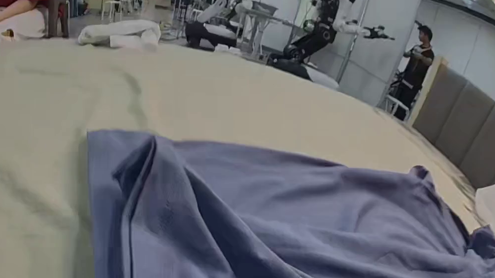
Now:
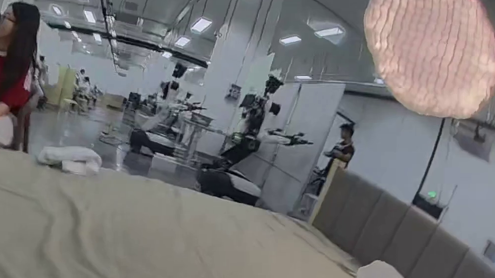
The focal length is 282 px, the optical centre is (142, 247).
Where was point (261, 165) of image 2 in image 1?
[336, 61]
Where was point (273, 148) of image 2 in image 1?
[349, 42]
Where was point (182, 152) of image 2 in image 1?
[246, 46]
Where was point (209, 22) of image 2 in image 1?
out of view
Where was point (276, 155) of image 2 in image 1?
[352, 51]
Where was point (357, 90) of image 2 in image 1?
out of view
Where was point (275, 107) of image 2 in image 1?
out of view
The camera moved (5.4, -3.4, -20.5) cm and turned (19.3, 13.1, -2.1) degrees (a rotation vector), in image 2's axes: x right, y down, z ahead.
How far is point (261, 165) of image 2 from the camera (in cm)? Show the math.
In image 1: (336, 61)
Lens distortion: too large to triangulate
Depth ≈ 377.5 cm
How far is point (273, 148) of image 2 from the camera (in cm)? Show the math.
In image 1: (349, 42)
Lens distortion: too large to triangulate
Depth ≈ 351.0 cm
